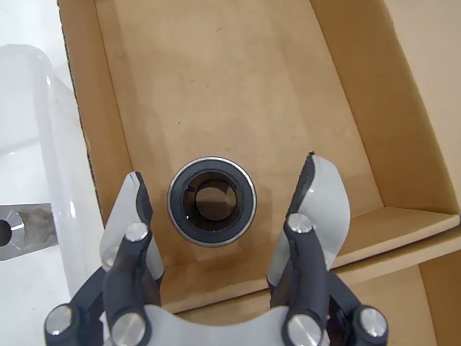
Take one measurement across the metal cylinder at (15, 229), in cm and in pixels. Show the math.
Physical size ≈ 3.6 cm
Endpoints: (10, 204), (21, 255)
Size in pixels = √((21 - 10)² + (255 - 204)²) = 52 px
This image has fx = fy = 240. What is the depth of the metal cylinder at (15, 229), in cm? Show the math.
Depth = focal length × physical size / size in pixels = 240 × 3.6 / 52 = 16.6 cm
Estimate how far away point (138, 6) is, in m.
0.219
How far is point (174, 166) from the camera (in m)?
0.203
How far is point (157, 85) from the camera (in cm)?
21.1
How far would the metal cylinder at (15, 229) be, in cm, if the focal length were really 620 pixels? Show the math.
Depth = focal length × physical size / size in pixels = 620 × 3.6 / 52 = 42.9 cm
